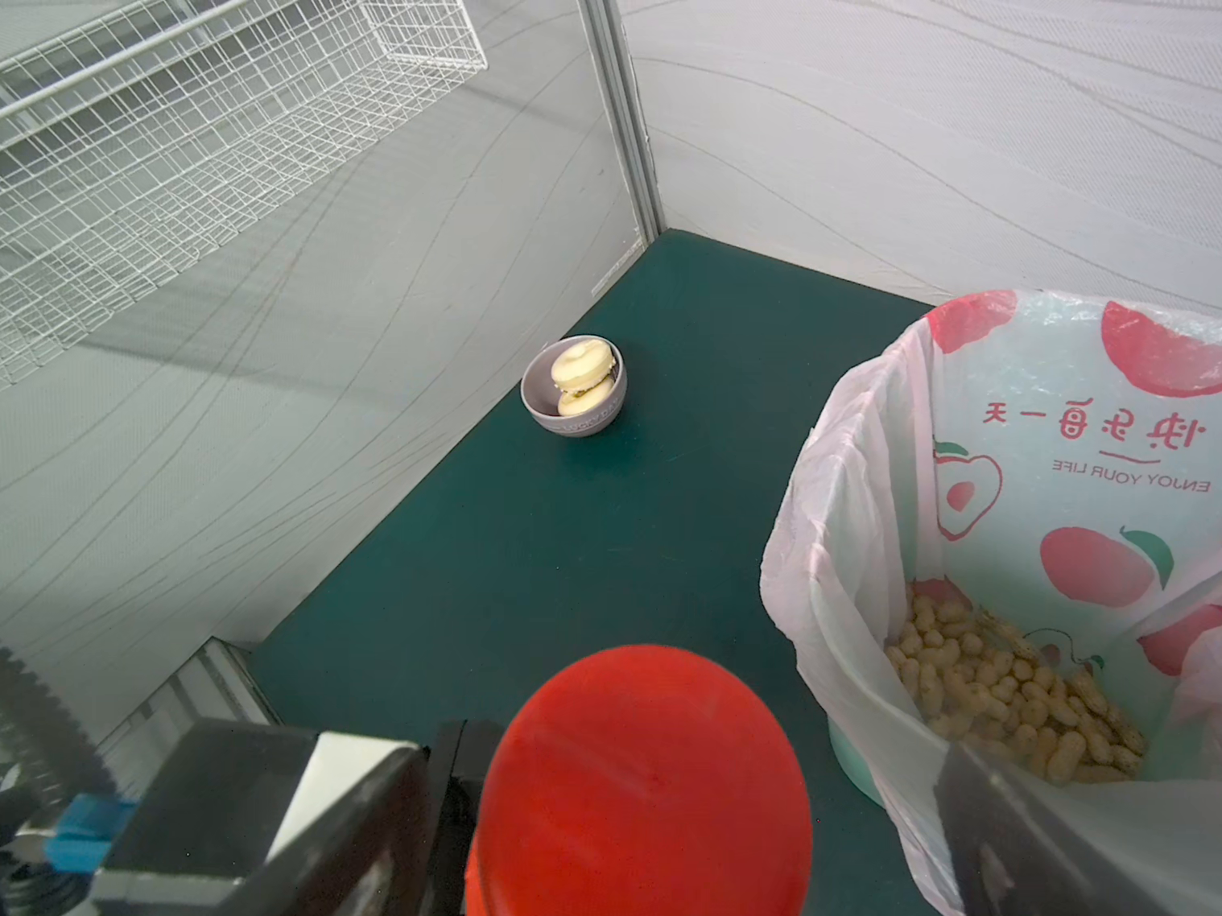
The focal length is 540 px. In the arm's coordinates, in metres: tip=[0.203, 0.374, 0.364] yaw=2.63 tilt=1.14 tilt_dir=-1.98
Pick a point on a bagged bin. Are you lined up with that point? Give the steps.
Bagged bin: pixel (848, 543)
Going straight down, the gripper lands at: (786, 891)
Gap right in the image ≈ 0.051 m
Gap up in the image ≈ 0.107 m
Image right, in the arm's axes = (cos(yaw), sin(yaw)) = (cos(2.63), sin(2.63)) = (-0.872, 0.490)
Image up, in the arm's axes = (-sin(yaw), cos(yaw)) = (-0.490, -0.872)
Move = gap right × image right + gap up × image up = 0.051 × (-0.872, 0.490) + 0.107 × (-0.490, -0.872) = (-0.097, -0.068) m
Target = tip + move = (0.203, 0.374) + (-0.097, -0.068) = (0.106, 0.306) m
Length of the move = √((-0.097)² + (-0.068)²) = 0.118 m
Lined up (within 0.02 m)? 0.118 ≥ 0.02, so no
